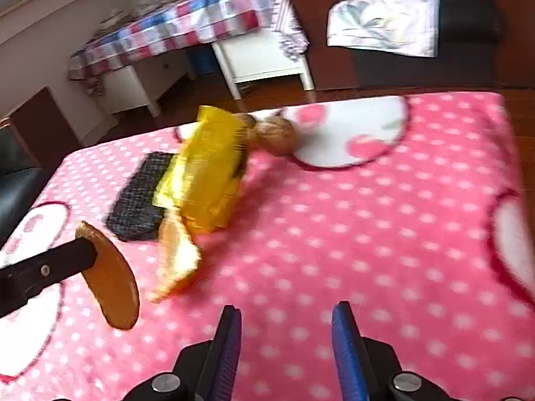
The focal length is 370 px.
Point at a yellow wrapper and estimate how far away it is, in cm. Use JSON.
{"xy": [199, 184], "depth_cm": 25.5}
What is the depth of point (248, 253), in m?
0.241
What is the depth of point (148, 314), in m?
0.226
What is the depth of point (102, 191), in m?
0.363
